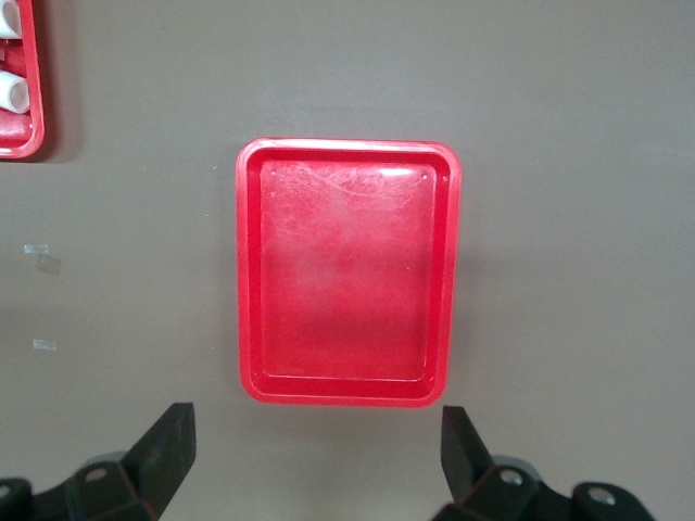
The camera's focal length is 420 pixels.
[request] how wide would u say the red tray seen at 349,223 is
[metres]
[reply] 0.261m
